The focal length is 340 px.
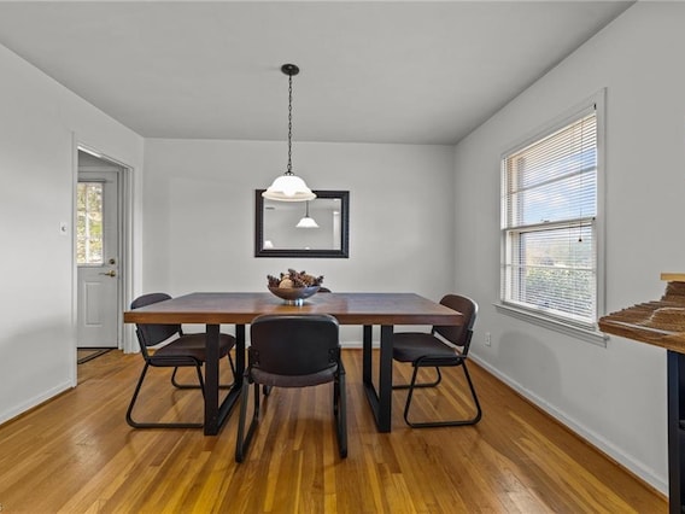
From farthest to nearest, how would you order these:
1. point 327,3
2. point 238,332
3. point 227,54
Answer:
point 238,332 > point 227,54 > point 327,3

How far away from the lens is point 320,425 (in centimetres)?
229

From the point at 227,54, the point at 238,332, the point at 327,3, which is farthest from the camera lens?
the point at 238,332

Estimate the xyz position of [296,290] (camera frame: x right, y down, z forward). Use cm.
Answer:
(-31, 22, 226)

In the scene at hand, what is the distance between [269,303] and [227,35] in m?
1.74

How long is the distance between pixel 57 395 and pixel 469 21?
3.98m

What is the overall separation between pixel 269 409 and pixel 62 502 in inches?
48.4

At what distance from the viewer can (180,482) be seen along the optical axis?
1.70 metres

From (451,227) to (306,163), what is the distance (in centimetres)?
198

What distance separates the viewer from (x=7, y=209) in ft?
7.46

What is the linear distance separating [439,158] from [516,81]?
1.65m

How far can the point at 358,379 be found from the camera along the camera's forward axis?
317cm

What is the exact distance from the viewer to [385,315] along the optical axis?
6.60 feet

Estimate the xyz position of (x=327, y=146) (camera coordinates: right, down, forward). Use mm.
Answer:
(-192, -1360, 4177)

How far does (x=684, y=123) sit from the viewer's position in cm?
159

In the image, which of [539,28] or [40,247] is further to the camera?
[40,247]

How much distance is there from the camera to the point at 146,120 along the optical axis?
11.4 ft

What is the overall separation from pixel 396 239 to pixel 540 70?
2.25 meters

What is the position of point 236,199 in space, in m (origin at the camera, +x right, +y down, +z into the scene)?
(-1.30, -0.70, 4.12)

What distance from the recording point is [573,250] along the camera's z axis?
234 cm

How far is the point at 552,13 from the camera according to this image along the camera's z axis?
191cm

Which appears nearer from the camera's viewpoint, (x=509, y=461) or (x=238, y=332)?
(x=509, y=461)

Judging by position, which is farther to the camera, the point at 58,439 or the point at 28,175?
the point at 28,175
